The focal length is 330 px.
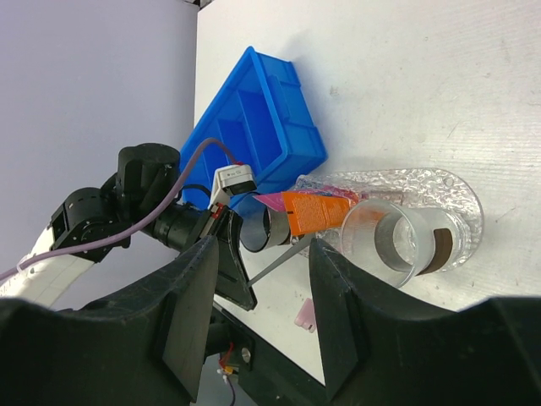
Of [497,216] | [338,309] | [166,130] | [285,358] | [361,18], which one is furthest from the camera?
[166,130]

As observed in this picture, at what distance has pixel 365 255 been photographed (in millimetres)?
335

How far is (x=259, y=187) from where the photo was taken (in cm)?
51.3

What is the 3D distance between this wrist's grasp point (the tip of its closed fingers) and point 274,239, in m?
0.285

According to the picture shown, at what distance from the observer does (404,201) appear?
0.392 m

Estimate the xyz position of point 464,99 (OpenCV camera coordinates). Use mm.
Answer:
(201, -105, 339)

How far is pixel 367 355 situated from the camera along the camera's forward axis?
0.063 m

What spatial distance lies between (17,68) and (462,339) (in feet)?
2.938

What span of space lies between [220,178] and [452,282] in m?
0.289

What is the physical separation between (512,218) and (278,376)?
461mm

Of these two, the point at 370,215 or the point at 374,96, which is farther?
the point at 374,96

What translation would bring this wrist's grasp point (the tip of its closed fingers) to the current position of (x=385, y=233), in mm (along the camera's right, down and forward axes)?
(127, 14, 202)

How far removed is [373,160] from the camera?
429mm

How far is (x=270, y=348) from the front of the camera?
0.609 metres

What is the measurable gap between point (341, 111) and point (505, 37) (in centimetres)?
20.3

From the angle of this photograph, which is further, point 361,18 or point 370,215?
point 361,18

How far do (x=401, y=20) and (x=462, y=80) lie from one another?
0.370 feet

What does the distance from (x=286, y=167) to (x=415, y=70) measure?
7.94 inches

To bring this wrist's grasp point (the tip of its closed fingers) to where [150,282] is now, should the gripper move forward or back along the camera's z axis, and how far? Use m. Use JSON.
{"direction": "back", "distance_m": 0.058}

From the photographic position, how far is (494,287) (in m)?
0.319

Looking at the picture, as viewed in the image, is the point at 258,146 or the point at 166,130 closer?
the point at 258,146

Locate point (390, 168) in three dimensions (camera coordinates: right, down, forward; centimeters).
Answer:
(15.0, -4.1, 41.0)

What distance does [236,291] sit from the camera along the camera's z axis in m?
0.401

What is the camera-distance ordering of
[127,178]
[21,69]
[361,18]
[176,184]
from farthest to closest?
[21,69] > [361,18] > [176,184] > [127,178]

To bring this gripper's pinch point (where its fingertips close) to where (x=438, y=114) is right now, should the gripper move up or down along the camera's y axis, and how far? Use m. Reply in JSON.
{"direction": "up", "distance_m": 0.114}

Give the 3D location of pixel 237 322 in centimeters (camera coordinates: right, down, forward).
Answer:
(-6.7, 25.5, 70.1)

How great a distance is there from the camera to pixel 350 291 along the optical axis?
8.4cm
